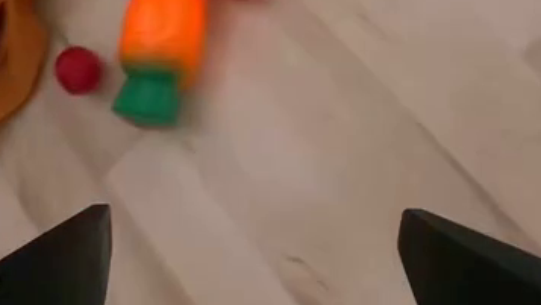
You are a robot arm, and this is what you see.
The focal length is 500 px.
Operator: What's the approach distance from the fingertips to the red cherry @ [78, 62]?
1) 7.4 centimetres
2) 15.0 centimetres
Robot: 2)
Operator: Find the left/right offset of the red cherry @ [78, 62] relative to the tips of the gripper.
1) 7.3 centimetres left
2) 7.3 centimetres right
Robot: 1)
